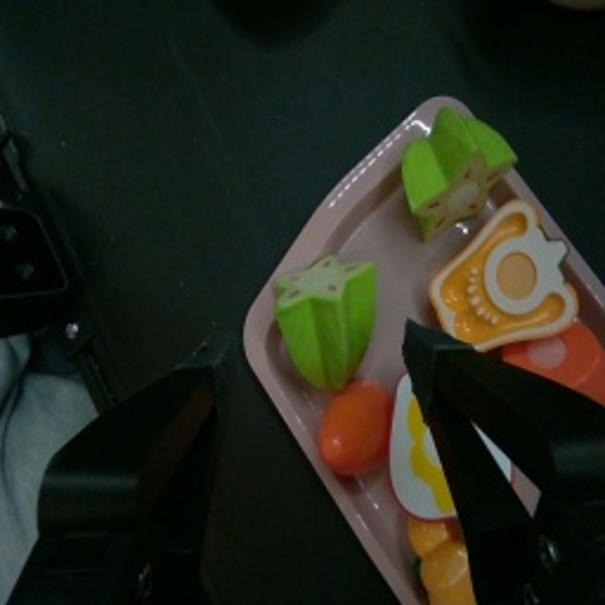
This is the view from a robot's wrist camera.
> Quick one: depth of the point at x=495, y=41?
20.0 centimetres.
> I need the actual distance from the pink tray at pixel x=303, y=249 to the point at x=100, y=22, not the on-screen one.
That's roughly 17.3 centimetres.
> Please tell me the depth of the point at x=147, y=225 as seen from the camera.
Roughly 21.5 centimetres.
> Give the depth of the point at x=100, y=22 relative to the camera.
Maybe 23.0 centimetres.
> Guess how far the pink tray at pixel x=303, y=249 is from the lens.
19.2 centimetres from the camera.
